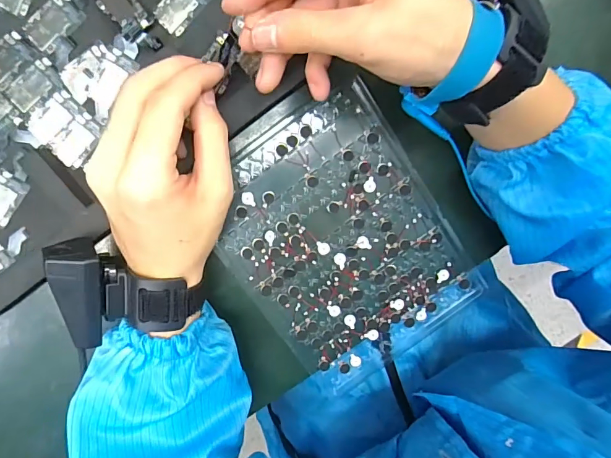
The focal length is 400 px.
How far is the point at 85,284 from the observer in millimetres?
242

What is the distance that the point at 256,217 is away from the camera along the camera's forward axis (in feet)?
1.057

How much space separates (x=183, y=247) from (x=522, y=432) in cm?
22.4

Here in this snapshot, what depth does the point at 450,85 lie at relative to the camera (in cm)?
24.9

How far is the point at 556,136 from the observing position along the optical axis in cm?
25.7

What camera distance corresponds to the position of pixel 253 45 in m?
0.222

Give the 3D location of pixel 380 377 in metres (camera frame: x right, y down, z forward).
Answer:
(0.080, 0.162, 0.430)

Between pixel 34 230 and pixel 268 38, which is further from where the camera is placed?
pixel 34 230

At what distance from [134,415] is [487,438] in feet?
0.726

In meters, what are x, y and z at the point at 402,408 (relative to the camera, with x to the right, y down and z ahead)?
(0.101, 0.188, 0.414)

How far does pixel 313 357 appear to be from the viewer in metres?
0.346

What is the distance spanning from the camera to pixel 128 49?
281mm

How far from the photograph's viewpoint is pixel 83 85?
0.280 meters

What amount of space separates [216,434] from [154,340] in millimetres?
93

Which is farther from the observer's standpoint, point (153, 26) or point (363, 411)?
point (363, 411)

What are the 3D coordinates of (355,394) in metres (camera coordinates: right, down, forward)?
(0.055, 0.184, 0.440)

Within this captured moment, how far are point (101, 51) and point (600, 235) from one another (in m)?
0.370

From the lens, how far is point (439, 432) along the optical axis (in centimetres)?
28.4

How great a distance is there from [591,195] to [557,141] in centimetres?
4.4

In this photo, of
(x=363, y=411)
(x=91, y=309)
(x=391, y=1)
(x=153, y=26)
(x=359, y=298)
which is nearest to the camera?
(x=391, y=1)

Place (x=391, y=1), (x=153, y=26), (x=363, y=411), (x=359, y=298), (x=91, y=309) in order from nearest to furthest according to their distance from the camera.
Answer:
(x=391, y=1)
(x=91, y=309)
(x=153, y=26)
(x=359, y=298)
(x=363, y=411)

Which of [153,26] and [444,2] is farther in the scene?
[153,26]

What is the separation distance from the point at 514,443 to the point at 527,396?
43 millimetres
